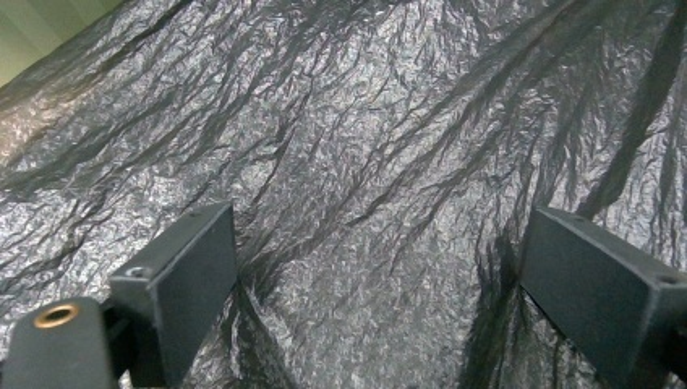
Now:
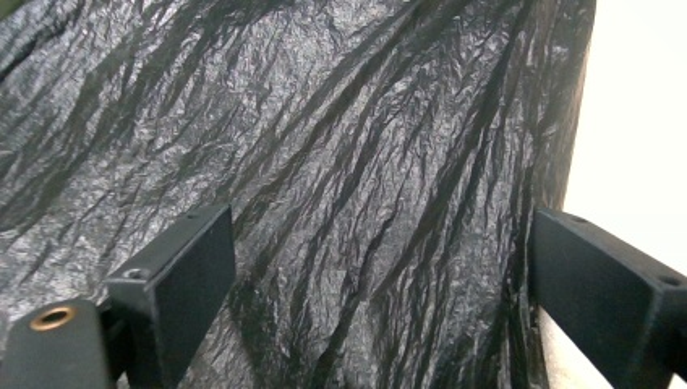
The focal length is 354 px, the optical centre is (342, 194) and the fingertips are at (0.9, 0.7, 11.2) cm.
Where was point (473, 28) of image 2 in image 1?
[615, 40]
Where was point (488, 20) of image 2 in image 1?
[628, 36]
